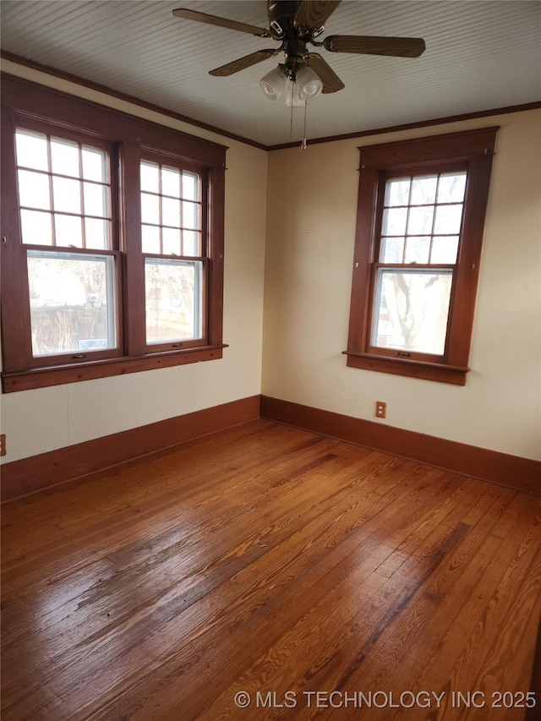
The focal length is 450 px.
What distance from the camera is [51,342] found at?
2.97m

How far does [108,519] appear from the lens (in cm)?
267

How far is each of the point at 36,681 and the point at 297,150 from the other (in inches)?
160

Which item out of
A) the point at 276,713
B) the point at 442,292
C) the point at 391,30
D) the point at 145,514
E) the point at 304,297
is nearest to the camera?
the point at 276,713

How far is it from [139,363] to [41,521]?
1.28 metres

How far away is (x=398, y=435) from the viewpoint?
3.78 m

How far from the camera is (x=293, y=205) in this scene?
417 cm

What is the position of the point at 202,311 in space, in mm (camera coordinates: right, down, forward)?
(-597, -430, 3951)

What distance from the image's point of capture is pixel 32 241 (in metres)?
2.78

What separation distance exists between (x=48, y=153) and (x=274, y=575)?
2.80 m

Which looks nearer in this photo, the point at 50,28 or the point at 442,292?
the point at 50,28

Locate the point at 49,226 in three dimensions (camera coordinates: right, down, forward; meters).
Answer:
(-1.40, -0.85, 2.86)

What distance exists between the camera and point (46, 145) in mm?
2797

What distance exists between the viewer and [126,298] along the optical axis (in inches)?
130

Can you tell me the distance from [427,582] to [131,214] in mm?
2954

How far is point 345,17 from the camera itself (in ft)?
6.71

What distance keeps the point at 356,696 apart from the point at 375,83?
3113mm

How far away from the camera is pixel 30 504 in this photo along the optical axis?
2.79 metres

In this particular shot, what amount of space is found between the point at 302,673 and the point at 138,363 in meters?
2.37

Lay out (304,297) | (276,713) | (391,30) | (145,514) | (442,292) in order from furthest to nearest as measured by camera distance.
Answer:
(304,297), (442,292), (145,514), (391,30), (276,713)

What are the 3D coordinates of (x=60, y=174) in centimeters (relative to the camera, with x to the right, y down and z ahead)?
(-134, -119, 287)

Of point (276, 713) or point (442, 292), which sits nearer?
point (276, 713)
